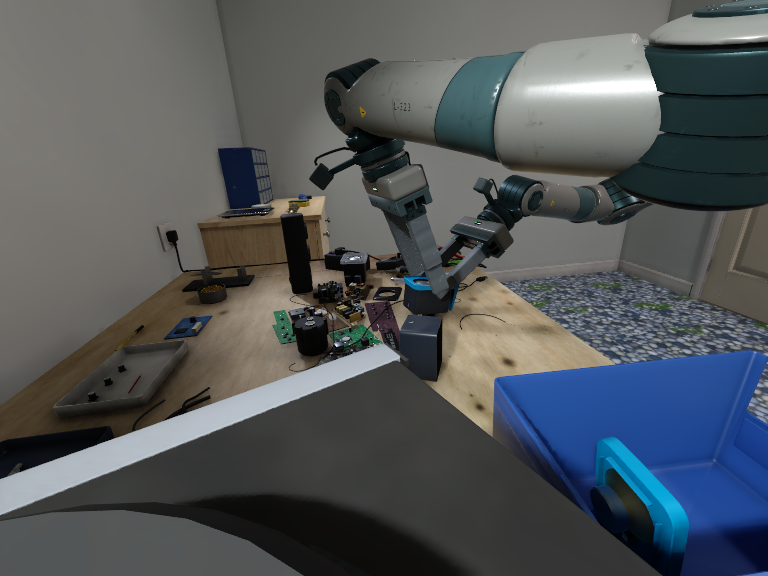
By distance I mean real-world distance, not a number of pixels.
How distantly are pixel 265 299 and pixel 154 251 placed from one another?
1.647ft

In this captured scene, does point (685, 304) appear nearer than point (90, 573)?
No

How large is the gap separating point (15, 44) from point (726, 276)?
127.37 inches

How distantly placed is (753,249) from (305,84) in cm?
287.3

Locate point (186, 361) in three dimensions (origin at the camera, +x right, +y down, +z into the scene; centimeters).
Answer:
(-33.0, 12.3, 55.9)

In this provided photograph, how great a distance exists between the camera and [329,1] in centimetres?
200.2

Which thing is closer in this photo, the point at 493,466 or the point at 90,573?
the point at 90,573

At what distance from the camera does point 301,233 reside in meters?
0.780

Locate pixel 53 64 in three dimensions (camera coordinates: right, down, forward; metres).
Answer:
(-0.708, -0.479, 0.717)

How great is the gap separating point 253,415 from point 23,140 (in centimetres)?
89.7

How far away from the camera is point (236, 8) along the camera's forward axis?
6.400 ft

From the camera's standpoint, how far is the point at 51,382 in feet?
1.712

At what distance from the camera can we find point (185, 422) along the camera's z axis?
0.085 metres

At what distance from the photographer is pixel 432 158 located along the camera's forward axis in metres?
2.396

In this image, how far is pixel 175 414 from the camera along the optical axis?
43.3cm

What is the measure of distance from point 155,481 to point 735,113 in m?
0.271

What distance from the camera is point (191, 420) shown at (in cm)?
8.6

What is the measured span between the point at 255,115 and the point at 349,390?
248.5 centimetres

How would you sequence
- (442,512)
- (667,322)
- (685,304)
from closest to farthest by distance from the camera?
(442,512)
(667,322)
(685,304)

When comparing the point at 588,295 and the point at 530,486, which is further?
the point at 588,295

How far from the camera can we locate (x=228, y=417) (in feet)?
0.283

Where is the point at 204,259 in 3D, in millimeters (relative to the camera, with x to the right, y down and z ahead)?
(-753, -119, 1404)

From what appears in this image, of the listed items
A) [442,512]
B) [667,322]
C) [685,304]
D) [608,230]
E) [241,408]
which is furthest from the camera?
[608,230]
